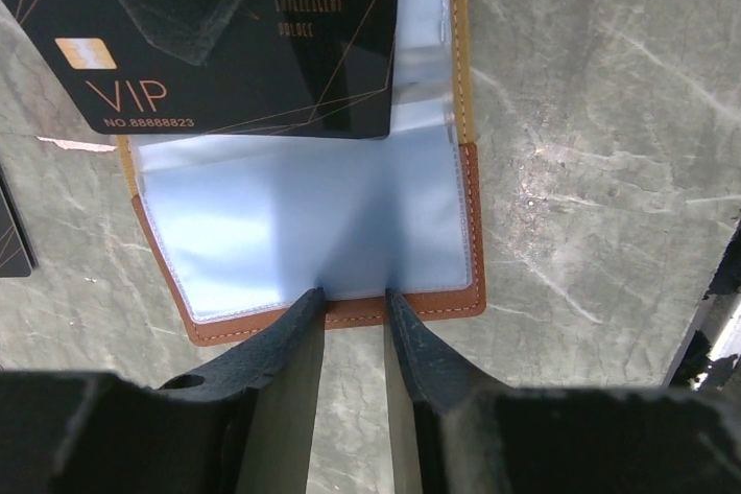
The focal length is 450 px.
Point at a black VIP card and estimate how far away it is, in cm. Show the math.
Pixel: (175, 63)
Edges: (49, 65), (391, 65)
Span in the image = 391 - 49 = 342 px
True span: about 8.2 cm
Depth = focal length * true span / span in the image = 450 * 8.2 / 342 = 10.8 cm
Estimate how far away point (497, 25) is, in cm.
11.8
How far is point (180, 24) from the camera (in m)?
0.095
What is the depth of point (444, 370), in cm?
8.2
